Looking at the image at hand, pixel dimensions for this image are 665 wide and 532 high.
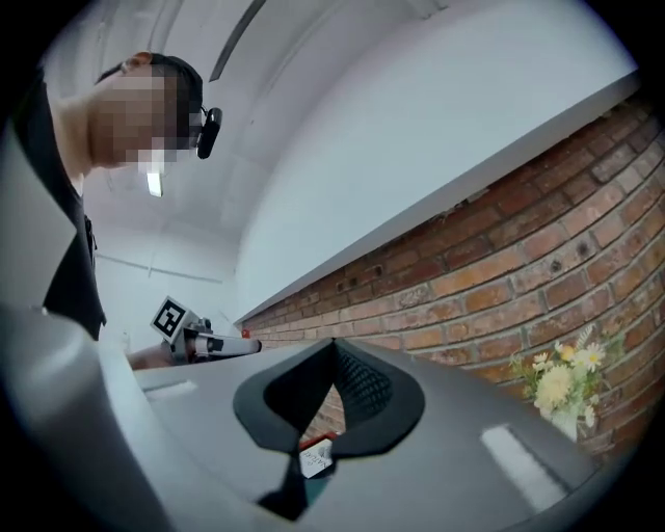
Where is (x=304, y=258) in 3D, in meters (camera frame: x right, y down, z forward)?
(-0.130, -0.018, 0.635)

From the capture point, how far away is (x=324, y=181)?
25.32 inches

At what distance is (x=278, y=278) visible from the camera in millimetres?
819

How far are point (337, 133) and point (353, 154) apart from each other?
29.1 centimetres

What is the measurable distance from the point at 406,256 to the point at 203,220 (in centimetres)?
348.1

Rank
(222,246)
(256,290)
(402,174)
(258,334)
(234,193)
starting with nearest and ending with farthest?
(402,174) → (256,290) → (258,334) → (234,193) → (222,246)

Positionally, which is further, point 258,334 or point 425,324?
point 258,334

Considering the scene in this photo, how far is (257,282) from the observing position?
1.18 meters

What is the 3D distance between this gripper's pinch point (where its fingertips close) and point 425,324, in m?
0.38

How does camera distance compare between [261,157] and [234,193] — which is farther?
[234,193]

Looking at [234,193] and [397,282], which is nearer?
[397,282]

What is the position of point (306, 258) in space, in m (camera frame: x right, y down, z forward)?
(-0.124, -0.017, 0.627)

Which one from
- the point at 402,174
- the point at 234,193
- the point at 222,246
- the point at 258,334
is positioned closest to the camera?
the point at 402,174

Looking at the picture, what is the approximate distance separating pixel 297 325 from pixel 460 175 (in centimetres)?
95.7

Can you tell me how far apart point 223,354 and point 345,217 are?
46.0 centimetres

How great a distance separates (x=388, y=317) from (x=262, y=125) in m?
2.13

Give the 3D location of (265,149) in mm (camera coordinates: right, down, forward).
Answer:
(-862, -1377, 1553)

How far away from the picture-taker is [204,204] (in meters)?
2.10

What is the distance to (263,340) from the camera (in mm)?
1302

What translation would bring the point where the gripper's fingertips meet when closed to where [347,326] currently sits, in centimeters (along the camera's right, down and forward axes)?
(5.0, 19.7, 47.3)

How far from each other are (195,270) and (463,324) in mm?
3277

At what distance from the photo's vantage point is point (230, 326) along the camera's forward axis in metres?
2.20

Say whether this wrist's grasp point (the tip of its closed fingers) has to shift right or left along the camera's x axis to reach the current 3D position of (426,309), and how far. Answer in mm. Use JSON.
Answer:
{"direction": "right", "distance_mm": 251}

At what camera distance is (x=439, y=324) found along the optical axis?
347mm

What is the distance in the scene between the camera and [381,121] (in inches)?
17.06

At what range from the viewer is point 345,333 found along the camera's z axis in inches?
22.84

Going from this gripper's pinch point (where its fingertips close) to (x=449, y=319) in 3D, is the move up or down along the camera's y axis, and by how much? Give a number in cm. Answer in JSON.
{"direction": "down", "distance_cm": 9.1}
